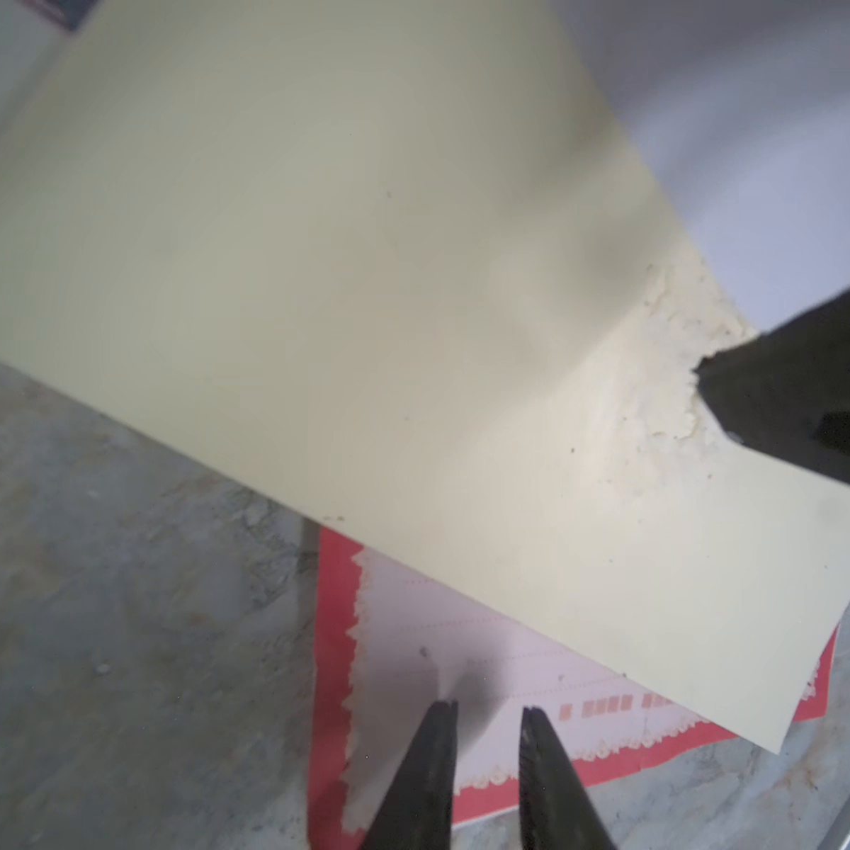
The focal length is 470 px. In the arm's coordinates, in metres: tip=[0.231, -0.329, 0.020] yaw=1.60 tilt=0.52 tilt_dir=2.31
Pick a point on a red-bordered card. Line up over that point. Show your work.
Red-bordered card: pixel (478, 664)
Spot straight below the gripper: (465, 696)
Gap right in the image ≈ 0.003 m
Gap up in the image ≈ 0.007 m
Image right, in the arm's axes = (cos(yaw), sin(yaw)) = (cos(1.60), sin(1.60)) = (-0.029, 1.000)
Image up, in the arm's axes = (-sin(yaw), cos(yaw)) = (-1.000, -0.029)
Move = gap right × image right + gap up × image up = 0.003 × (-0.029, 1.000) + 0.007 × (-1.000, -0.029) = (-0.007, 0.003) m
Goal = tip + move = (0.231, -0.329) + (-0.007, 0.003) = (0.224, -0.326) m
Length of the move = √((-0.007)² + 0.003²) = 0.008 m
Lined up before moving (within 0.02 m)? 0.008 < 0.02, so yes
